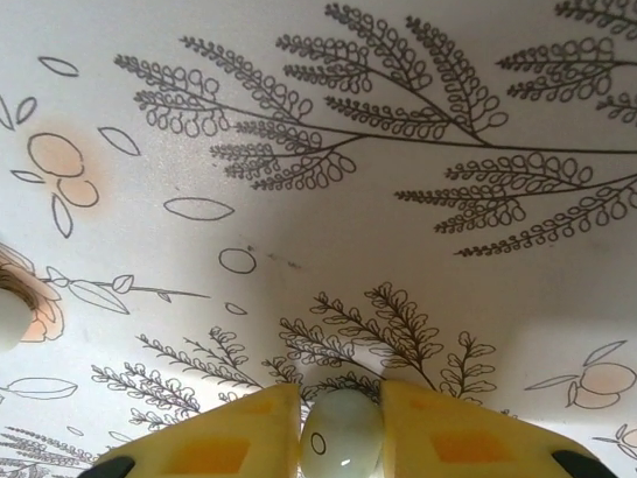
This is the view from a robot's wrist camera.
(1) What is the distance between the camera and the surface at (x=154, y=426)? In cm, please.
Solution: 11.5 cm.
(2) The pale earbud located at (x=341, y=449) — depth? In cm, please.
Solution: 8.4 cm.
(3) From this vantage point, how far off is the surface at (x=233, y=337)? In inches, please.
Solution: 3.5 in.
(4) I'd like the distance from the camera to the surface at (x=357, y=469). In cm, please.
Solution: 8.5 cm.
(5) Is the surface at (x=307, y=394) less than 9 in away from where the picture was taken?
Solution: Yes.
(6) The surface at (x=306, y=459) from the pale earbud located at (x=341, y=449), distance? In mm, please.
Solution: 8 mm.
